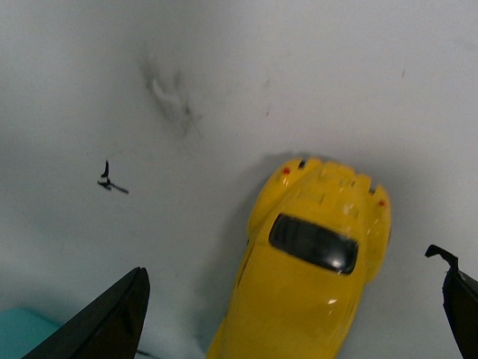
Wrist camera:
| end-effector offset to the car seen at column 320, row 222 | Right 1.0 cm, then up 0.9 cm, then forward 1.0 cm. |
